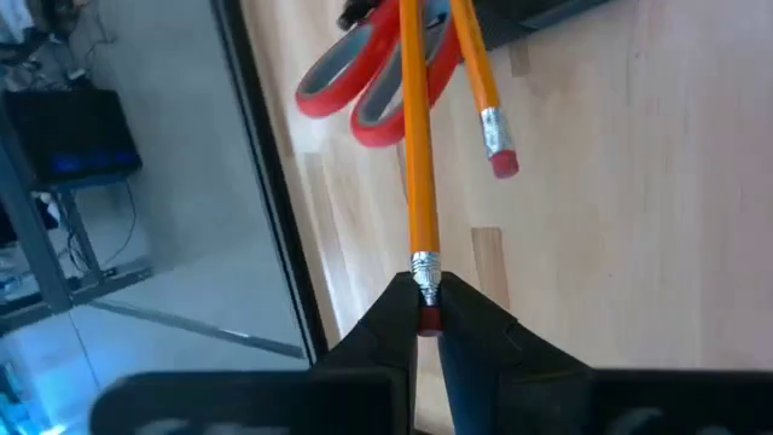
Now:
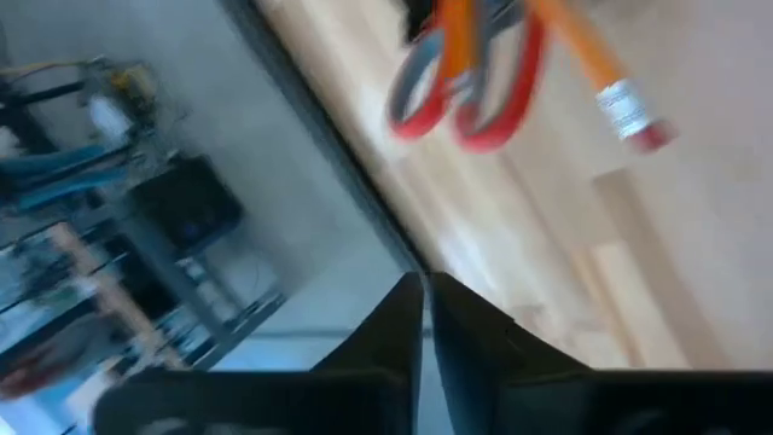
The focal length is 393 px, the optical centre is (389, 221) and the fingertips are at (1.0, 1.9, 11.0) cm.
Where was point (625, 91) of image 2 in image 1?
[496, 118]
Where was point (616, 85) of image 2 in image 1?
[493, 110]
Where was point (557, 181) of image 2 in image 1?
[442, 223]
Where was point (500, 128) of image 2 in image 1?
[394, 126]
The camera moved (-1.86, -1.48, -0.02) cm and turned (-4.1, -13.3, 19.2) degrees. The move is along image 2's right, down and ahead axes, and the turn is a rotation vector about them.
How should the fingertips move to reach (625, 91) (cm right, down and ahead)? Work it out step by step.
In image 1: (496, 118)
Lens distortion: small
Without the rotation = (496, 118) rotated by (4.1, 13.3, -19.2) degrees = (554, 28)
Disparity in x = 554 - 625 = -71 px
Pixels from centre = 554 - 389 = 165 px
Depth = (focal length × move right - pixels from centre × move ahead) / disparity = (393 × (-1.86) - 165 × (-0.02)) / (-71) = (-730.98 - (-3.3)) / (-71) = -727.68 / (-71) = 10.2 cm
Right of the camera = (x - centre x) × depth / focal length = (625 - 389) × 10.2 / 393 = 6.1 cm
Down from the camera = (y - centre y) × depth / focal length = (91 - 221) × 10.2 / 393 = -3.4 cm
From the fingertips = (right, down, depth) - fingertips = (6.1, -3.4, 10.2) - (1.0, 1.9, 11.0) = (5.1, -5.3, -0.8) cm
Is that point where the fingertips would close? no
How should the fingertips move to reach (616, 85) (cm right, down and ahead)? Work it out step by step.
In image 1: (493, 110)
Lens distortion: small
Without the rotation = (493, 110) rotated by (4.1, 13.3, -19.2) degrees = (547, 21)
Disparity in x = 547 - 616 = -69 px
Pixels from centre = 547 - 389 = 158 px
Depth = (focal length × move right - pixels from centre × move ahead) / disparity = (393 × (-1.86) - 158 × (-0.02)) / (-69) = (-730.98 - (-3.16)) / (-69) = -727.82 / (-69) = 10.5 cm
Right of the camera = (x - centre x) × depth / focal length = (616 - 389) × 10.5 / 393 = 6.1 cm
Down from the camera = (y - centre y) × depth / focal length = (85 - 221) × 10.5 / 393 = -3.6 cm
From the fingertips = (right, down, depth) - fingertips = (6.1, -3.6, 10.5) - (1.0, 1.9, 11.0) = (5.1, -5.5, -0.5) cm
Is that point where the fingertips would close? no
